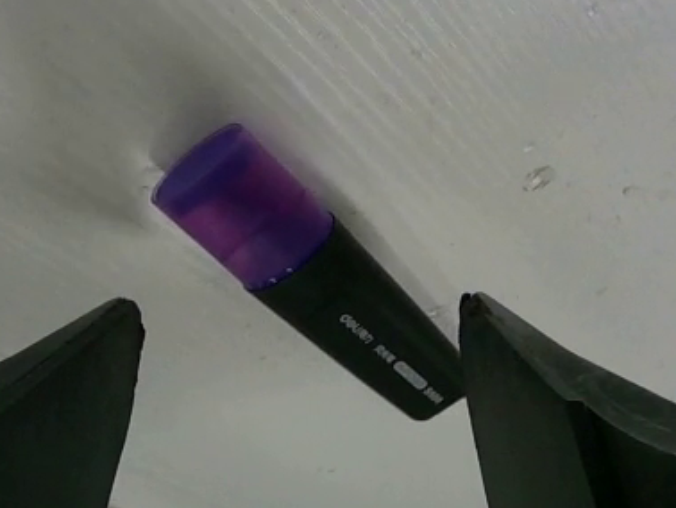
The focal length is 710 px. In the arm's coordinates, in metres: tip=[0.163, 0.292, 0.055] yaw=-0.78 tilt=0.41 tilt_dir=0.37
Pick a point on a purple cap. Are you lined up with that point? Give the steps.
Purple cap: at (231, 195)
Where the gripper would land: (290, 275)
Offset right in the picture ≈ -0.013 m
Offset up in the picture ≈ 0.021 m
Picture right, in the arm's axes = (cos(yaw), sin(yaw)) = (cos(-0.78), sin(-0.78)) = (0.711, -0.703)
Picture up, in the arm's axes = (-sin(yaw), cos(yaw)) = (0.703, 0.711)
Move = offset right × picture right + offset up × picture up = -0.013 × (0.711, -0.703) + 0.021 × (0.703, 0.711) = (0.006, 0.024) m
Goal = tip + move = (0.163, 0.292) + (0.006, 0.024) = (0.169, 0.316) m
Distance to move = √(0.006² + 0.024²) = 0.025 m
Lined up (within 0.02 m)? 0.025 ≥ 0.02, so no
